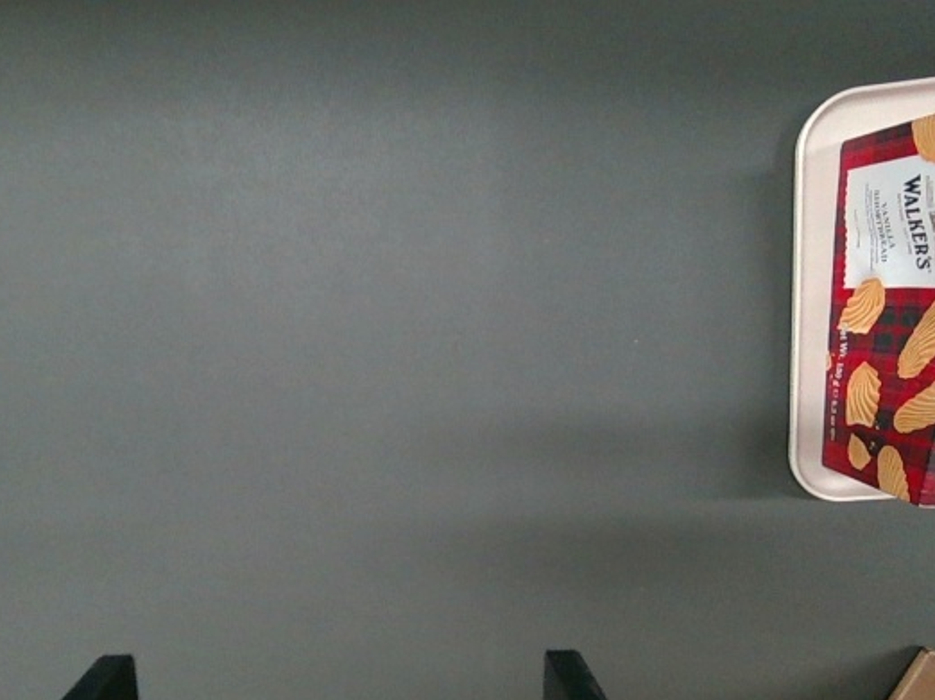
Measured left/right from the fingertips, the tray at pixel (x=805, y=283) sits 291 millimeters right.
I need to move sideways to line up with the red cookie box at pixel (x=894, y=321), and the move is 316 millimeters right.
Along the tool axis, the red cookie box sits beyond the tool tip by 262 millimeters.
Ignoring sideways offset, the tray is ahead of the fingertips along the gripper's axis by 313 millimeters.
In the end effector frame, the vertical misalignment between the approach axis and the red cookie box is 79 millimeters up.
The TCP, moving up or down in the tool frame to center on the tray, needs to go 103 millimeters up.
